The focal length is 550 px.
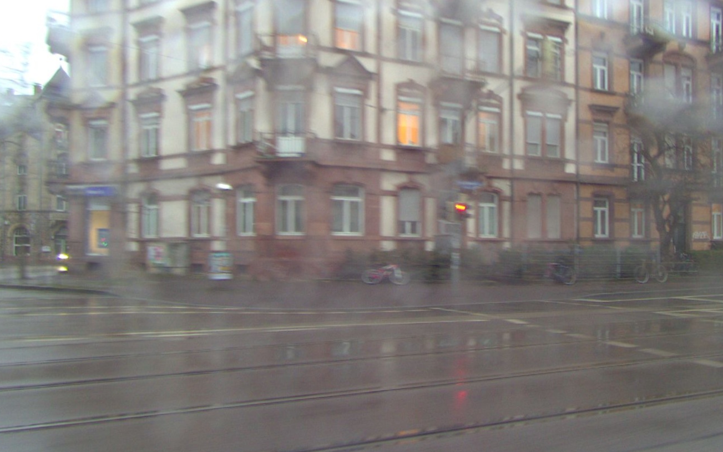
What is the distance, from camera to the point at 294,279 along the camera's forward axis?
21480 millimetres

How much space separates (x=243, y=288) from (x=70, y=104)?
1594 centimetres

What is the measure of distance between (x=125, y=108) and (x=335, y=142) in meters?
12.0

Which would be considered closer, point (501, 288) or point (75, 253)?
point (501, 288)

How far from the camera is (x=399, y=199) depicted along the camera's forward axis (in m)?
23.7

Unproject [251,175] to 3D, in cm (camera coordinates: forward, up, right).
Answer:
(2250, 196, -451)

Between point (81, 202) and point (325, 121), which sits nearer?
point (325, 121)

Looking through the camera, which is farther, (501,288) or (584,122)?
(584,122)

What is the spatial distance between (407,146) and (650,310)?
13.2m

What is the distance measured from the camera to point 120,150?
27328 millimetres

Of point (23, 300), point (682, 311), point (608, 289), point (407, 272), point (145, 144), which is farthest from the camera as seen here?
point (145, 144)

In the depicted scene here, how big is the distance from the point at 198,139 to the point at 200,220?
11.8 feet

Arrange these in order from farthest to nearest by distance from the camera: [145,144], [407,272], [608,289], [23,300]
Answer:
[145,144]
[23,300]
[407,272]
[608,289]

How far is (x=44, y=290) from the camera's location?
64.8 feet

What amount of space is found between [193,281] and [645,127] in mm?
19795

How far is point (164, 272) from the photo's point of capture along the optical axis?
25.0m

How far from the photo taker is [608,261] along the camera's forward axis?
2187cm

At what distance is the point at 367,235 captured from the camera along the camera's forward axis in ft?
74.3

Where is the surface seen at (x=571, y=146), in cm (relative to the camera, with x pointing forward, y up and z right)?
(2707, 377, 1046)

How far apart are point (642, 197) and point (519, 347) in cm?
2452

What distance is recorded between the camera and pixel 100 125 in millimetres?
27901

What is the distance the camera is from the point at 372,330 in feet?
31.7

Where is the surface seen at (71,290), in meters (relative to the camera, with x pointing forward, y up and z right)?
(19.57, -2.19, -10.32)
